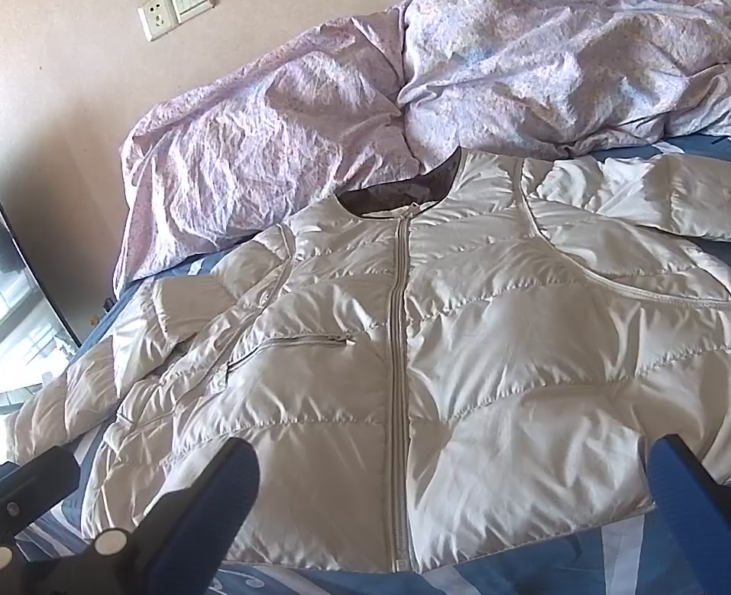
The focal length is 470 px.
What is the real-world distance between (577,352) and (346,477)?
0.539 feet

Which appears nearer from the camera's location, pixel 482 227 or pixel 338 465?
pixel 338 465

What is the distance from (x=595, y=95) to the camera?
22.49 inches

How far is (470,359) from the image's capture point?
0.993ft

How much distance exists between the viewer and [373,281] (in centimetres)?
44.1

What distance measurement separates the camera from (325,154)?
676 millimetres

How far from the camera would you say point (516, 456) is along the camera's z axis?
0.741ft

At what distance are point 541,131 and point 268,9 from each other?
1.780 feet

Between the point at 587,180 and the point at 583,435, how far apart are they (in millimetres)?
369

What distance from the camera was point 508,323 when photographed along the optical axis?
1.015 ft

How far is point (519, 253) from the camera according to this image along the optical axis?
1.263 ft

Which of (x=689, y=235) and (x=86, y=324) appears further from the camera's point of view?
(x=86, y=324)

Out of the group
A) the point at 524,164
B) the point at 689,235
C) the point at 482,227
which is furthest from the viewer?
the point at 524,164

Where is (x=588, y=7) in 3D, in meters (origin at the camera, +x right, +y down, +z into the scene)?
(0.307, -0.440, 0.544)

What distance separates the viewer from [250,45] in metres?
0.78

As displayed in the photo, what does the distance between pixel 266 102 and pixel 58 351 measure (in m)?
0.86

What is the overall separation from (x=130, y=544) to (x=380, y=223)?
1.780 ft

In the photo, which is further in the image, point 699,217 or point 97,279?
point 97,279

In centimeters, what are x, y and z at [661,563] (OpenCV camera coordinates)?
(21.5, 20.5, 26.2)

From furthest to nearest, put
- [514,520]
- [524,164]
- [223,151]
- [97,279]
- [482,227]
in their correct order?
[97,279] → [223,151] → [524,164] → [482,227] → [514,520]

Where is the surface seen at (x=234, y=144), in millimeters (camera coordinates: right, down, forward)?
(-221, -246, 725)

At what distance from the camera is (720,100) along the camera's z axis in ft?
1.68

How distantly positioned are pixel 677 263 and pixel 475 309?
17.6cm
